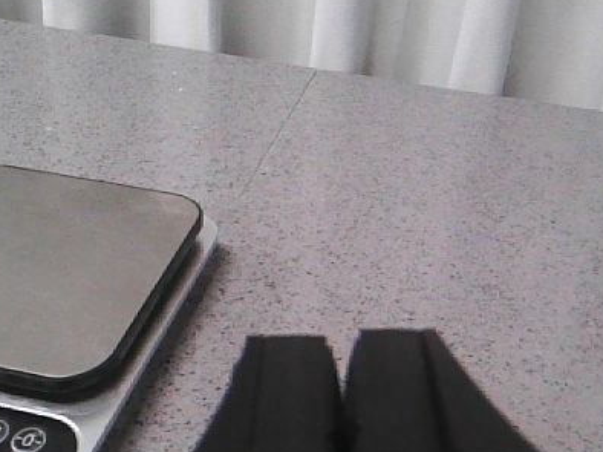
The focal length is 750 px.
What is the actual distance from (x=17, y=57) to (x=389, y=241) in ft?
1.285

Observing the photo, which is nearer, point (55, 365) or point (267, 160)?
point (55, 365)

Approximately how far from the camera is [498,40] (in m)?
0.642

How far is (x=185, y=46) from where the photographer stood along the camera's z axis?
708 millimetres

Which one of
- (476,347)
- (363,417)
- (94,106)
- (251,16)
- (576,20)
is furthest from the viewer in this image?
(251,16)

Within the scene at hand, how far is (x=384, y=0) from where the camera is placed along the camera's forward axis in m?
0.662

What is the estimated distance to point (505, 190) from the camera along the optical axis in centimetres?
51.7

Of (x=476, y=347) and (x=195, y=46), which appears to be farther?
(x=195, y=46)

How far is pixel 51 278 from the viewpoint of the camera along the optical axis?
343mm

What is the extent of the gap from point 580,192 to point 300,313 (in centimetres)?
24.6

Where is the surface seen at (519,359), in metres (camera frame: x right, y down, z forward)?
(0.107, 0.065, 0.372)

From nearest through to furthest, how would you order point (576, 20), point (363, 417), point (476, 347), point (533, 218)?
1. point (363, 417)
2. point (476, 347)
3. point (533, 218)
4. point (576, 20)

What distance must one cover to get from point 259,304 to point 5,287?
0.122 metres

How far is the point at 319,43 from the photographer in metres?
0.680

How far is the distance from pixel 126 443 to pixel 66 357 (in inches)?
1.69

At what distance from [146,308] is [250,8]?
43.1 cm

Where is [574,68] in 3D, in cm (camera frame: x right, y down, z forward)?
(24.4, -14.1, 66.3)

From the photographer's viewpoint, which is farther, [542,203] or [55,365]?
[542,203]

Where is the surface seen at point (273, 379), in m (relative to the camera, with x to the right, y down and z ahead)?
(-0.004, 0.020, 0.098)

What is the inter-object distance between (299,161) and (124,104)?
15.6cm

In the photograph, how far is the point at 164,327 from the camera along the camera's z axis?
13.52 inches

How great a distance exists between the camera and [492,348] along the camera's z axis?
1.237ft

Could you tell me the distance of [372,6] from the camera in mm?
662
